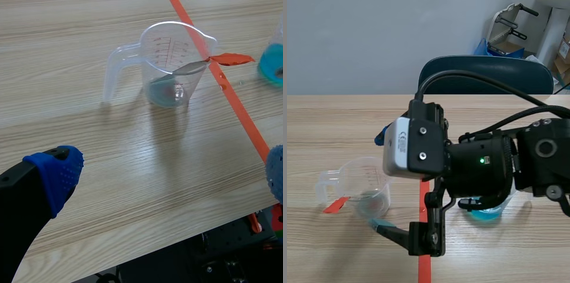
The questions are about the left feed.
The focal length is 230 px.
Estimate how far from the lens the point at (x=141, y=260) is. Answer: 12.1 inches
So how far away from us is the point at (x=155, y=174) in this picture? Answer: 11.7 inches
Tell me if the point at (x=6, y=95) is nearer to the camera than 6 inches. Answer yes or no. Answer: no
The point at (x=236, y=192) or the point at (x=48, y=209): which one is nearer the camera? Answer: the point at (x=48, y=209)
